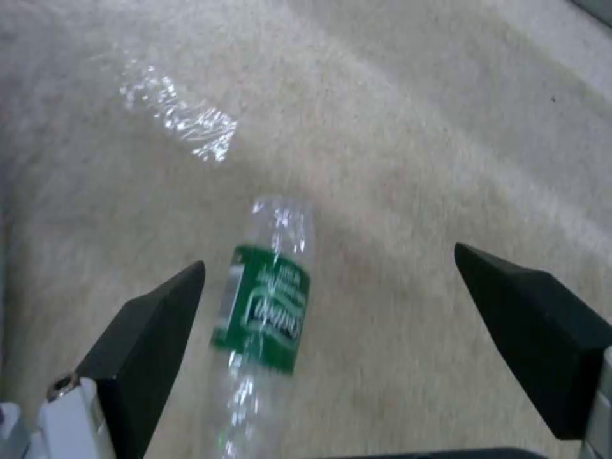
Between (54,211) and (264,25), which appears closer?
(54,211)

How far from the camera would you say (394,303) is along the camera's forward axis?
284 millimetres

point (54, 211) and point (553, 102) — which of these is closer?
point (54, 211)

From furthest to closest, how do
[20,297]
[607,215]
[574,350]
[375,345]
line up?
[607,215] > [375,345] > [20,297] > [574,350]

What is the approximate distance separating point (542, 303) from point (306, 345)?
0.620 feet

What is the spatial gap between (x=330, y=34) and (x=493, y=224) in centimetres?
24.1

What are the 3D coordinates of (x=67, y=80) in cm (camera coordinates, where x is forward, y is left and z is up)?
(25.0, 19.2, 8.8)

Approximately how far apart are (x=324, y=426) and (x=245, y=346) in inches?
3.40

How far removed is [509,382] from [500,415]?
1.03 inches

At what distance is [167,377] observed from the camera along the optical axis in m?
0.09

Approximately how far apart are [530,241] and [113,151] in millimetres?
419

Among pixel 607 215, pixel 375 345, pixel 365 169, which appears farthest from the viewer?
pixel 607 215

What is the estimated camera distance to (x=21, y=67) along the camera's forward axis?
0.24 metres

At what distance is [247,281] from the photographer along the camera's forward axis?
20.8cm

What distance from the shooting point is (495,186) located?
358 mm

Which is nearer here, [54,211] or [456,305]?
[54,211]

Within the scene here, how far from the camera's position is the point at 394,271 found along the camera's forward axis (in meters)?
0.29

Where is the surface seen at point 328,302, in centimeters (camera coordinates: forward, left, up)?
(26.8, -1.9, -4.9)

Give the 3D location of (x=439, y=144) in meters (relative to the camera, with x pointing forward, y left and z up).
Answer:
(0.354, -0.151, 0.069)

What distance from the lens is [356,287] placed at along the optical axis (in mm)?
279

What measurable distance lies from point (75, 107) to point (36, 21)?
0.227 feet

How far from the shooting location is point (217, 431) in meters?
0.21

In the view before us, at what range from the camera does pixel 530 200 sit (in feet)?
1.20
